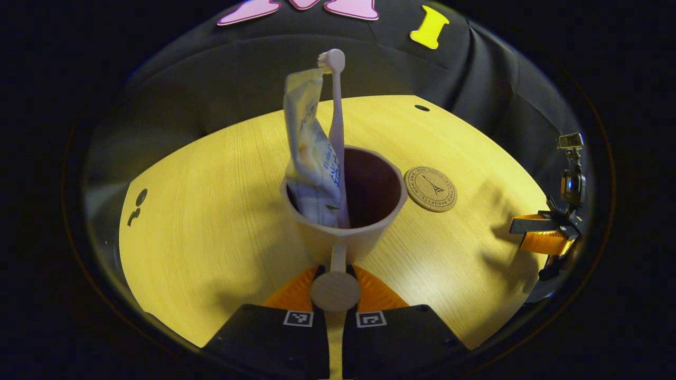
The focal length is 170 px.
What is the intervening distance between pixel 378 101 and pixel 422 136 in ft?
0.707

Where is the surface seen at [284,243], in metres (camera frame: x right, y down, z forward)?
(-0.056, 0.061, 0.168)

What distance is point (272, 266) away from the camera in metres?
0.151

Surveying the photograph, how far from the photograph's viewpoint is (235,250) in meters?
0.155

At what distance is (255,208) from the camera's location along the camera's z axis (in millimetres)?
193

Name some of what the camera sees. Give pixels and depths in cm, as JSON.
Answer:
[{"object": "coaster", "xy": [430, 188], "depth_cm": 22.4}]

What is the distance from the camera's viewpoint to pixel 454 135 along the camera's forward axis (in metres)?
0.345

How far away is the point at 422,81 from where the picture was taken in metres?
0.445

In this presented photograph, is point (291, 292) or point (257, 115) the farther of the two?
point (257, 115)

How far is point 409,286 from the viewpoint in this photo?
5.51 inches

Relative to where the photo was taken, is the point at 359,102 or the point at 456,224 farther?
the point at 359,102

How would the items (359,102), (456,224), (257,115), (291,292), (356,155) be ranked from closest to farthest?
(291,292), (356,155), (456,224), (257,115), (359,102)

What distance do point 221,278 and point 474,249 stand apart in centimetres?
31.6

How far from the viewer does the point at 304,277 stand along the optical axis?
101mm

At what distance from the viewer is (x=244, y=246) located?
0.160 m

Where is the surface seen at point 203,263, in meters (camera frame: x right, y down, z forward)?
(-0.157, 0.093, 0.136)

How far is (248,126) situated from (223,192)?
210mm

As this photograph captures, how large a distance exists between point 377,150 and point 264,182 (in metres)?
0.190
